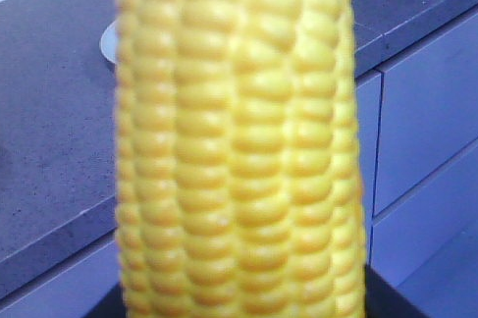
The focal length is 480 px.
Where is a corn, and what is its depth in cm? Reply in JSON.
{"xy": [241, 236], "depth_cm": 7.6}
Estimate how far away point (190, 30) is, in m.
0.072
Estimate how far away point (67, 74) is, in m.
0.676
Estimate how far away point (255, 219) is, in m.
0.076
